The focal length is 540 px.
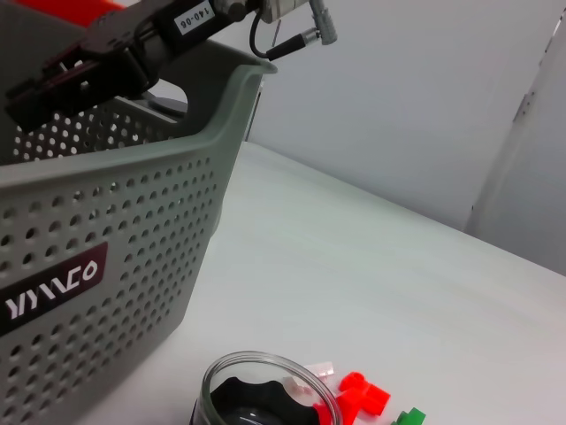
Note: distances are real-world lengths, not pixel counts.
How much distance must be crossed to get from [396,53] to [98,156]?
0.718 m

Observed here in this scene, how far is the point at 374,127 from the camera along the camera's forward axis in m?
0.876

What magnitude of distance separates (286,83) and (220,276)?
1.683 feet

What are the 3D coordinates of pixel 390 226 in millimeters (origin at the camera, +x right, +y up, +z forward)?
(159, -14, 757)

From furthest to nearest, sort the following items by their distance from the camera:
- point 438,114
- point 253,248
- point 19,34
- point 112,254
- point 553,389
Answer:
point 438,114 → point 253,248 → point 553,389 → point 19,34 → point 112,254

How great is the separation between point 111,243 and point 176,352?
15.2 centimetres

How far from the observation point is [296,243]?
603 mm

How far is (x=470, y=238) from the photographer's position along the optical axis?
0.817 meters

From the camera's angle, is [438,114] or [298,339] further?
[438,114]

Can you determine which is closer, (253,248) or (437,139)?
(253,248)

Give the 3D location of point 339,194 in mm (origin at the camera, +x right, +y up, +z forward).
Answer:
(95, 33, 823)

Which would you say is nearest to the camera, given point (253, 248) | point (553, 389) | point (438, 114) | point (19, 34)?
point (19, 34)

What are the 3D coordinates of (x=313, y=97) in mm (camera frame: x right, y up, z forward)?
(60, 197, 898)

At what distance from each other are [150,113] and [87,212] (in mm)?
195

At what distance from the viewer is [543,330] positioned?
1.920 ft

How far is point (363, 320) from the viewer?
0.487 metres

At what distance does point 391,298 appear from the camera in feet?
1.786

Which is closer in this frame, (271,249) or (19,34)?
(19,34)

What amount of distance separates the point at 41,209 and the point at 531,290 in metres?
0.649

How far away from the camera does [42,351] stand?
22.7 centimetres

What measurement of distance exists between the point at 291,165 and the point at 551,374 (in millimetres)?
511

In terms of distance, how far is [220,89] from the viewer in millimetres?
365

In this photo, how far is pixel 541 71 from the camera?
0.778 metres
